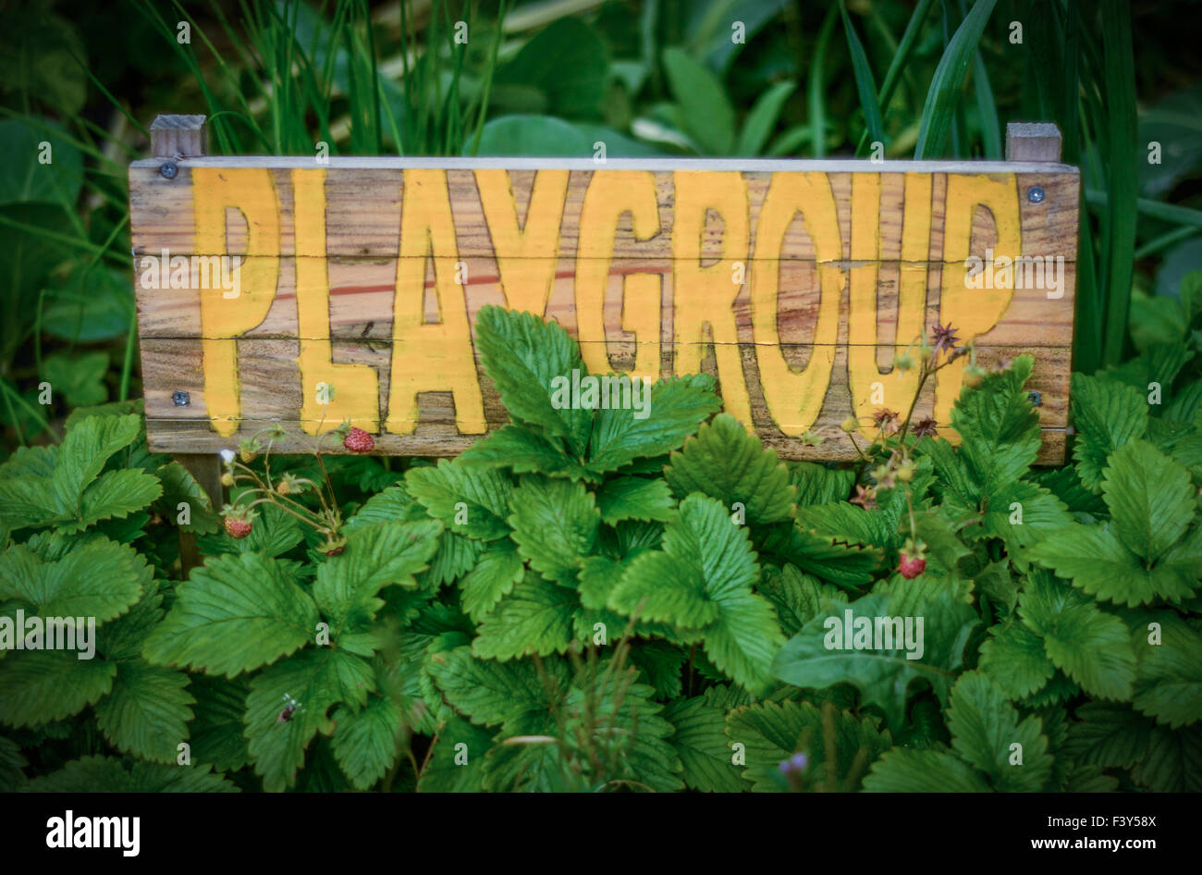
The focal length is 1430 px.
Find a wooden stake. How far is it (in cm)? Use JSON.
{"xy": [176, 148], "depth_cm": 69.0}
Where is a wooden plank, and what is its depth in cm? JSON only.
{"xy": [592, 274], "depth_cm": 68.4}
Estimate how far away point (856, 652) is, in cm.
59.9
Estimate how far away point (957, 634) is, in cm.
61.3
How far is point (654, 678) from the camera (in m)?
0.64
